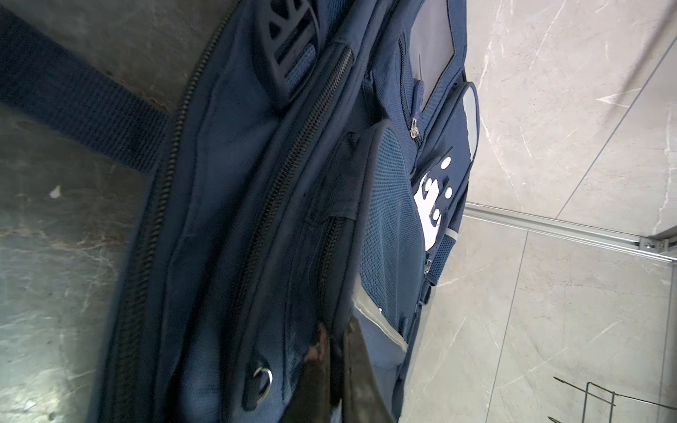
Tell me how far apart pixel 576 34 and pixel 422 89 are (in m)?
0.21

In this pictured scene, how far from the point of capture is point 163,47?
101mm

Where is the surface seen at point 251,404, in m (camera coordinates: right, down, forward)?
(-0.031, 0.069, 0.086)

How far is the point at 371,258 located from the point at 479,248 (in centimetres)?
71.7

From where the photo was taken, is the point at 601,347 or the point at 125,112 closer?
the point at 125,112

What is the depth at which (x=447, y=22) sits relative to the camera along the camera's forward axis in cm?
19.8

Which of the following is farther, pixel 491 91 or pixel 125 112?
pixel 491 91

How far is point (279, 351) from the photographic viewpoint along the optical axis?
0.295 ft

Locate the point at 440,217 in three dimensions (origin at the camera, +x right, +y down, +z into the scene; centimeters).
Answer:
(13.0, 1.7, 29.9)

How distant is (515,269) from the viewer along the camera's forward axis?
0.65m

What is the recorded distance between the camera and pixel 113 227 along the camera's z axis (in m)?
0.10

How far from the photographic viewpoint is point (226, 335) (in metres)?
0.09

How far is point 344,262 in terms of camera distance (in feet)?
0.29

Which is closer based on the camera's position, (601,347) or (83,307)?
(83,307)

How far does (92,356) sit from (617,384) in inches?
33.49

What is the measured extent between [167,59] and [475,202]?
30.20 inches

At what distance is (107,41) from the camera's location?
89 mm

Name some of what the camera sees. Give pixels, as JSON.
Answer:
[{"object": "small metal ring", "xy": [262, 379]}]
